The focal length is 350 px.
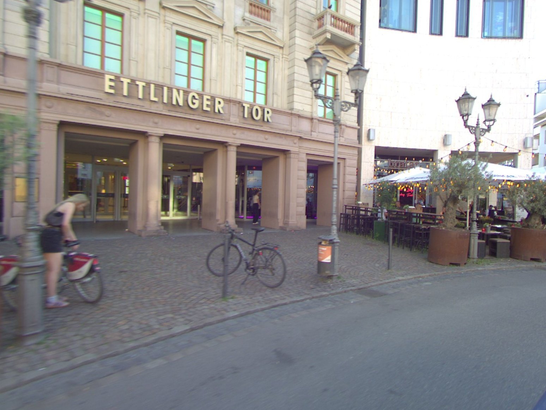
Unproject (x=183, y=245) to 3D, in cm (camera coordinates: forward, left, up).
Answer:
(1012, 253, -110)

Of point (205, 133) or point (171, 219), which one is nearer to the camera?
point (205, 133)

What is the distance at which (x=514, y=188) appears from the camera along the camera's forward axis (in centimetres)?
981

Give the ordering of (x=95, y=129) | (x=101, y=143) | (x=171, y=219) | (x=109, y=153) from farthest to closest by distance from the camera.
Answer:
(x=171, y=219), (x=109, y=153), (x=101, y=143), (x=95, y=129)

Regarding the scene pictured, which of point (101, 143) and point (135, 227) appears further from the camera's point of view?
point (101, 143)

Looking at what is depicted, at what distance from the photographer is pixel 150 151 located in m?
11.7

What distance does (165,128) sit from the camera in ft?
38.9

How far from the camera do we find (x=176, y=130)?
12.1 metres

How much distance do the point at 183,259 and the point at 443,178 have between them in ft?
21.7

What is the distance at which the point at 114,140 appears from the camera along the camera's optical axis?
41.3ft

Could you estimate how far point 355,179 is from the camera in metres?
17.2

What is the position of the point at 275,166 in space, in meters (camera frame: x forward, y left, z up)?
(15.48, -0.13, 1.65)

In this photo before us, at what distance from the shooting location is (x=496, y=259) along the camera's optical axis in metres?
9.45

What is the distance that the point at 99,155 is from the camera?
17434mm

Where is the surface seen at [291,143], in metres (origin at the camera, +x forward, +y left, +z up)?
(14.73, -0.79, 2.49)

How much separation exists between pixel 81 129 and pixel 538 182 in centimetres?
1349

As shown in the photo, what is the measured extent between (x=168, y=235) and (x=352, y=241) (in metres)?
6.26

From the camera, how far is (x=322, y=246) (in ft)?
22.0

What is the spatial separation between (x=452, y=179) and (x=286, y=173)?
25.0 feet

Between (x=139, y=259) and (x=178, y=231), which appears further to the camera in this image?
(x=178, y=231)

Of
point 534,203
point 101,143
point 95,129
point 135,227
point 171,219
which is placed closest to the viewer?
point 534,203

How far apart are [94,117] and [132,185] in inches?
109

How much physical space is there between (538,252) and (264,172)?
10.7 metres
